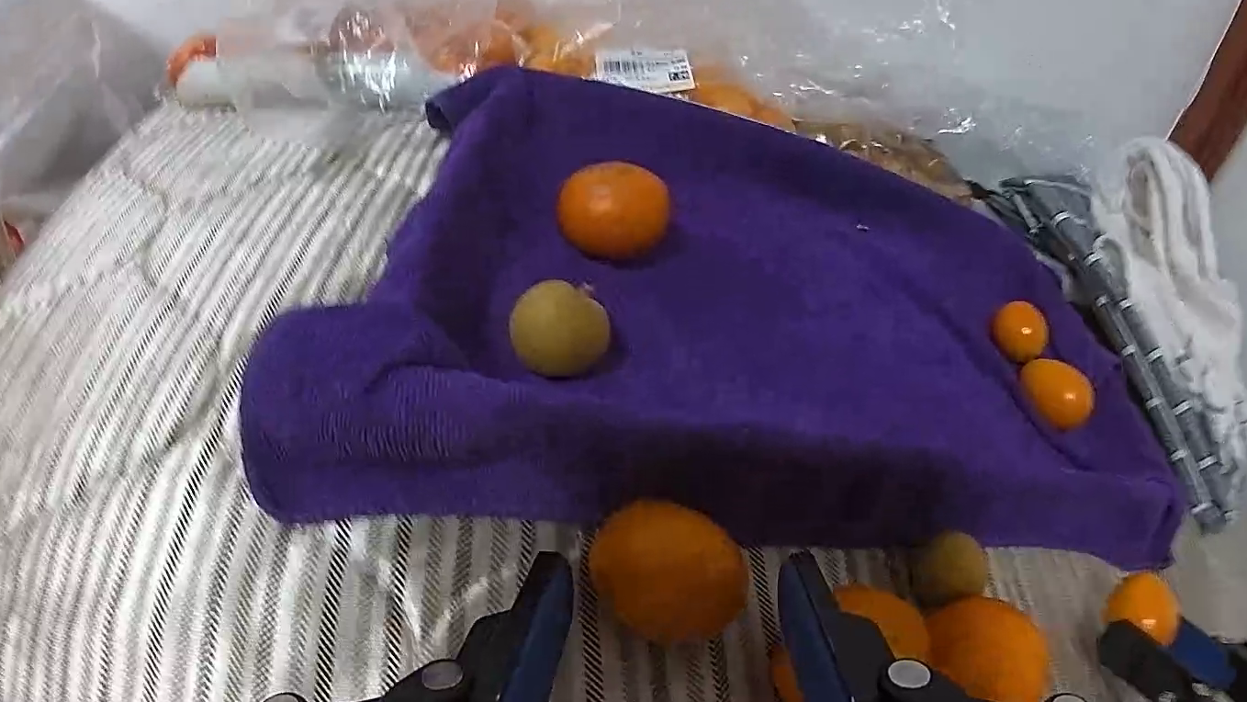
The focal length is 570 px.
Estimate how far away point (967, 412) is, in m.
0.222
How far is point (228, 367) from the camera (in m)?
0.132
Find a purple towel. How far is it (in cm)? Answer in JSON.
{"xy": [778, 355], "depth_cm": 20.1}
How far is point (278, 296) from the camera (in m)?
0.153
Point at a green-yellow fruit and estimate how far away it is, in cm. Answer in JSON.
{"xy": [558, 326], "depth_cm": 14.8}
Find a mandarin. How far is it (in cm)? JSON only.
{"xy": [612, 209], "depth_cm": 18.5}
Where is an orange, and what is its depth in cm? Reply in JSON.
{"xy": [669, 571], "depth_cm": 11.5}
